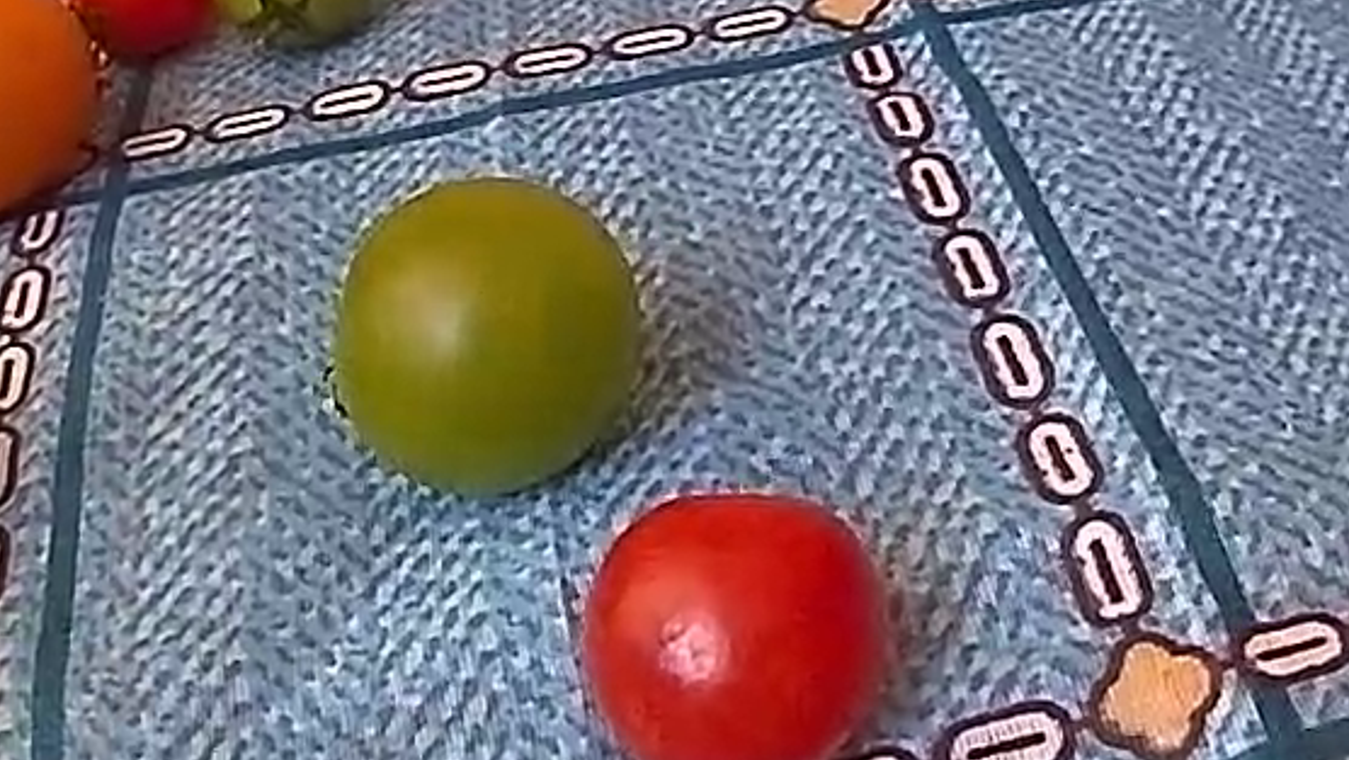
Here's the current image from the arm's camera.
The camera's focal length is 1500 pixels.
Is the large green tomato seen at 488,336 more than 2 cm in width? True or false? true
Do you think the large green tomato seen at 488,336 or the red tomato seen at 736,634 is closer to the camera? The red tomato is in front.
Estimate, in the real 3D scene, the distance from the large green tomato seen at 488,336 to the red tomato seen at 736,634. approx 4.2 cm
